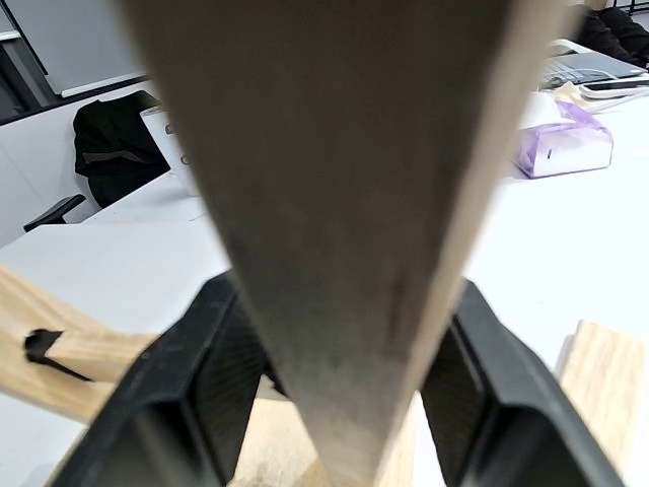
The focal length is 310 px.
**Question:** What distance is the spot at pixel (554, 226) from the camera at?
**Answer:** The spot at pixel (554, 226) sits 0.330 m from the camera.

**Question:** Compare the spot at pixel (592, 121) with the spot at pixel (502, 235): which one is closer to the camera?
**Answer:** In the depth comparison of the spot at pixel (592, 121) and the spot at pixel (502, 235), the closer one is the spot at pixel (502, 235).

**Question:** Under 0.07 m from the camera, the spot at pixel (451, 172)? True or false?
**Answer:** True.

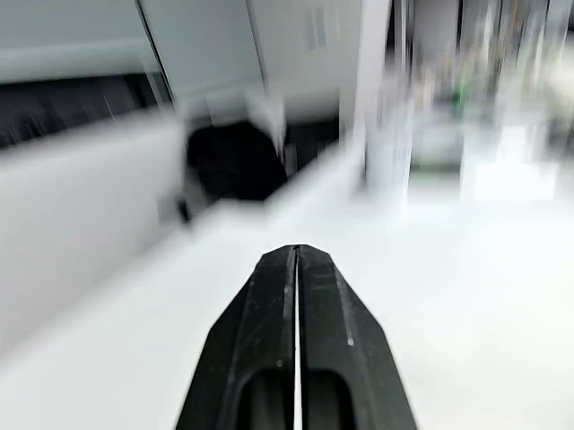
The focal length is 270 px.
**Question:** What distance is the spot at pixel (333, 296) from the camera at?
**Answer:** The spot at pixel (333, 296) sits 0.066 m from the camera.

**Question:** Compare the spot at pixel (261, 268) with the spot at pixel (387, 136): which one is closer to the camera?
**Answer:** In the depth comparison of the spot at pixel (261, 268) and the spot at pixel (387, 136), the closer one is the spot at pixel (261, 268).

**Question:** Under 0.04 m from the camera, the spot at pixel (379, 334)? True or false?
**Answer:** False.

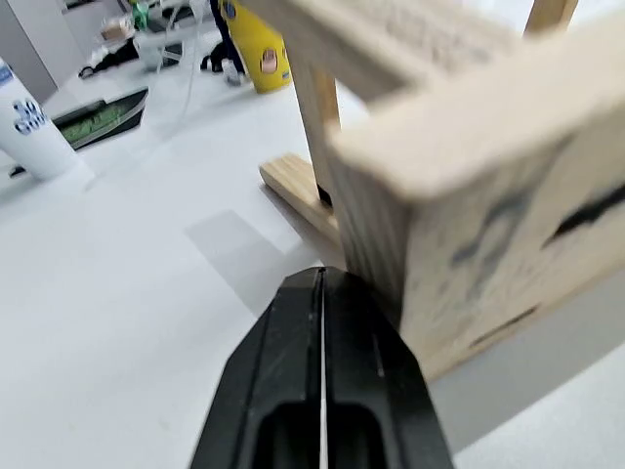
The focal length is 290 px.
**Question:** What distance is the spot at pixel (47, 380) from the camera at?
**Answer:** The spot at pixel (47, 380) sits 0.196 m from the camera.

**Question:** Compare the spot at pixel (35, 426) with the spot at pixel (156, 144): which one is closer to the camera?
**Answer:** In the depth comparison of the spot at pixel (35, 426) and the spot at pixel (156, 144), the closer one is the spot at pixel (35, 426).

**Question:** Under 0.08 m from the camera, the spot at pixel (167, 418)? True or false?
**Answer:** False.

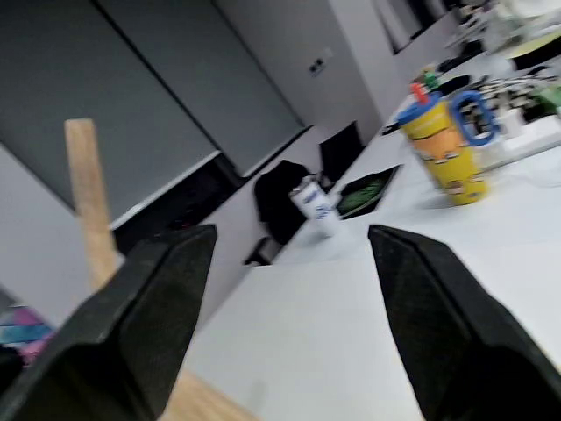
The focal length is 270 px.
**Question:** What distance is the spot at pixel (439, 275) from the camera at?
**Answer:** The spot at pixel (439, 275) sits 0.062 m from the camera.

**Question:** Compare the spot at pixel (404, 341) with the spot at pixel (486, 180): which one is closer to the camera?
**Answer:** In the depth comparison of the spot at pixel (404, 341) and the spot at pixel (486, 180), the closer one is the spot at pixel (404, 341).

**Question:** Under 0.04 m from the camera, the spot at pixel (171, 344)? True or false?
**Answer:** False.

